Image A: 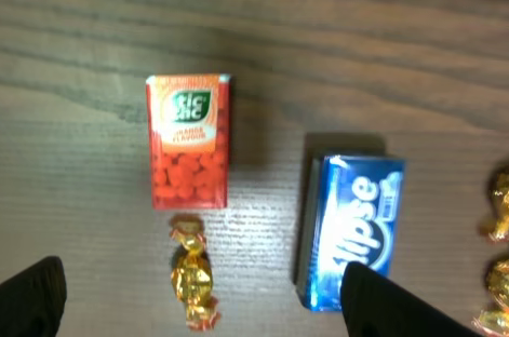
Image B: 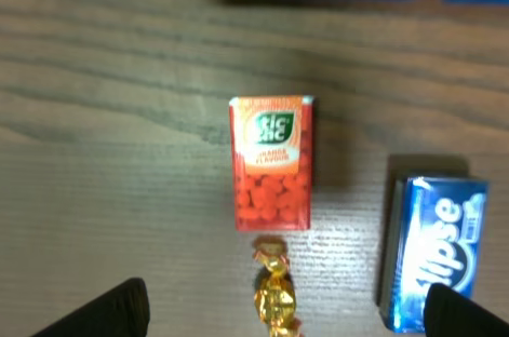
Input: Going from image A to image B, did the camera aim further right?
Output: no
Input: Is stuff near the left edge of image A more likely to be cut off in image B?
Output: no
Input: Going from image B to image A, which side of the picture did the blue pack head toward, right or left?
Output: left
